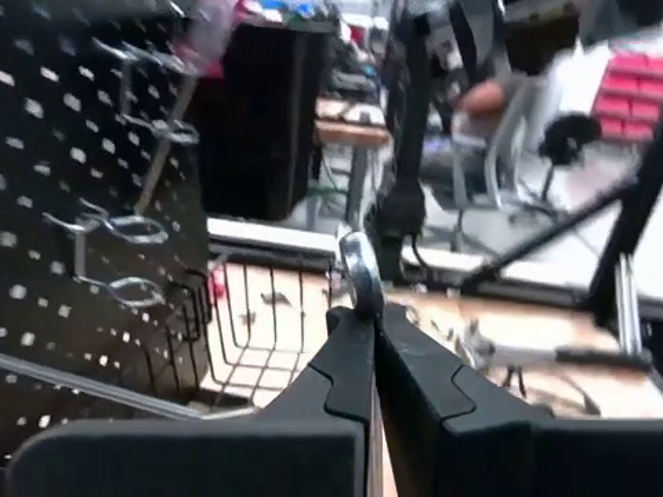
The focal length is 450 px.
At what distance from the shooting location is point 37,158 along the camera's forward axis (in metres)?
0.19

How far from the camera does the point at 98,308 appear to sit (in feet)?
0.84

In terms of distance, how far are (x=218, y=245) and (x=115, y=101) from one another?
0.59 metres

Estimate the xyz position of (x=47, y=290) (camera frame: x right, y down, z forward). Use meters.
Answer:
(-0.135, 0.020, 0.211)

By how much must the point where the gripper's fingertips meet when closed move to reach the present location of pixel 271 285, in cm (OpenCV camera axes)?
(-10.7, 3.8, 60.4)

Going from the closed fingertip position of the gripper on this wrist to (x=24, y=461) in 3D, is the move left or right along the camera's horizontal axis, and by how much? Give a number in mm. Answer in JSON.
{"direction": "left", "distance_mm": 36}

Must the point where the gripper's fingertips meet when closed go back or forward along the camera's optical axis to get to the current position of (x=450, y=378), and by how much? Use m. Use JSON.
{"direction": "back", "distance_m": 0.040}

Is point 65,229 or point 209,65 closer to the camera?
point 65,229

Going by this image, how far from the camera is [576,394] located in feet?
1.79

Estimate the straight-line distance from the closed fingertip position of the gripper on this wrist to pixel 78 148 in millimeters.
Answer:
186

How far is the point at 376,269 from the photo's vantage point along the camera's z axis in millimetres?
104

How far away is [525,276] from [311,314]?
428 millimetres

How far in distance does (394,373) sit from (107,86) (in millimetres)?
225

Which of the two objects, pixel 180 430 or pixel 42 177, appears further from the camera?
pixel 42 177

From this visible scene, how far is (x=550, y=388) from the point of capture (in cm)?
54.9

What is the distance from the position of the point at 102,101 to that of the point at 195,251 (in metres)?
0.18

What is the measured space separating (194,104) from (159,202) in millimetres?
70

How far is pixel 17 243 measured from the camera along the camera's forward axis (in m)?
0.19

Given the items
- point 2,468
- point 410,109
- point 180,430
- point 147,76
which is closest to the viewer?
point 180,430

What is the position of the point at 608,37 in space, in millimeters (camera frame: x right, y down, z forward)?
(149, -114, 239)

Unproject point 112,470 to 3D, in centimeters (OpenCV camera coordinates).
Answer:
(-1.8, 1.8, 3.6)

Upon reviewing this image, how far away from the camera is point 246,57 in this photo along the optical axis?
27.5cm

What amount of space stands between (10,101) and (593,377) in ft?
2.20

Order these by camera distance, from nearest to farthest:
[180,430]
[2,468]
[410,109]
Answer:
1. [180,430]
2. [2,468]
3. [410,109]

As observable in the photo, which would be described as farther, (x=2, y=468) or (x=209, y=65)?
(x=209, y=65)

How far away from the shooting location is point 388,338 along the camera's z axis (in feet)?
0.28

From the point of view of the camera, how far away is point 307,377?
7.0 centimetres
